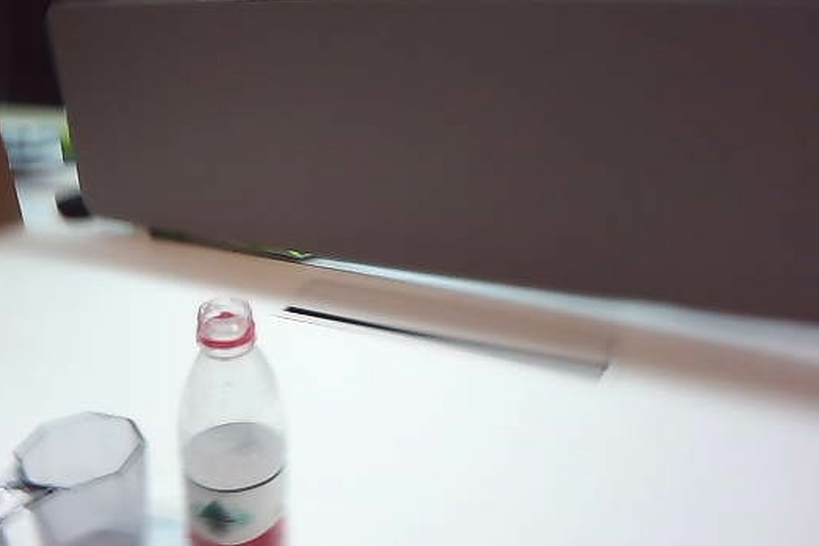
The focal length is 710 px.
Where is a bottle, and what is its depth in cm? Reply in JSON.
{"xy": [232, 426], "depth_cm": 39.3}
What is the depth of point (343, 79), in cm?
85.0
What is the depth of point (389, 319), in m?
0.843
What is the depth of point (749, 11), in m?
0.658
